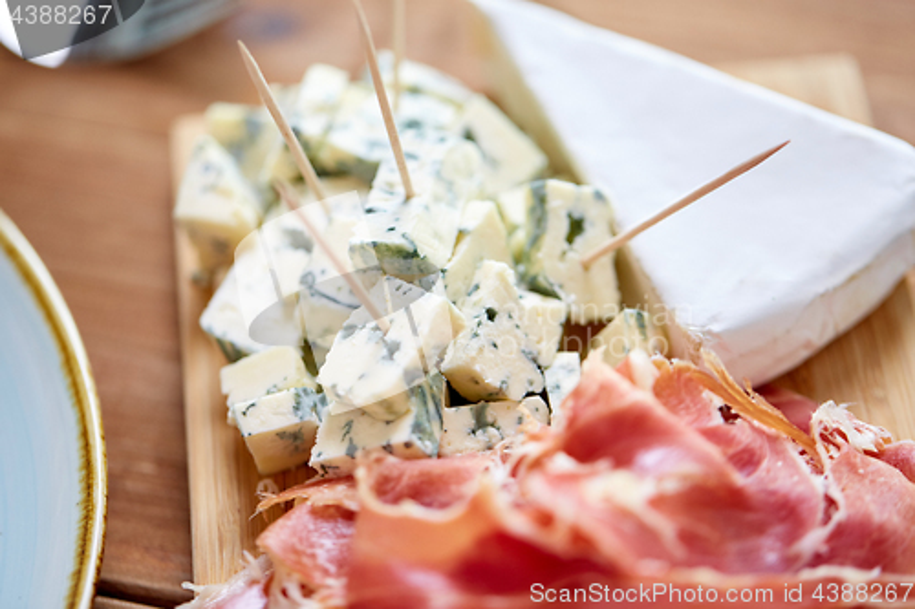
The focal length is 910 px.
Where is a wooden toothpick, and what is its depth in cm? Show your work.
Position in the image: (676, 207)
Edge pixels: (582, 262), (789, 141)
Size in the image = √((789 - 582)² + (262 - 141)²) = 240 px
True size ≈ 4.6 cm
Distance from the camera = focal length × true size / size in the image = 910 × 4.6 / 240 = 17.4 cm
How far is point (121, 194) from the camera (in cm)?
22.0
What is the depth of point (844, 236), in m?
0.176
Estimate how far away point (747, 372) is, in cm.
17.8
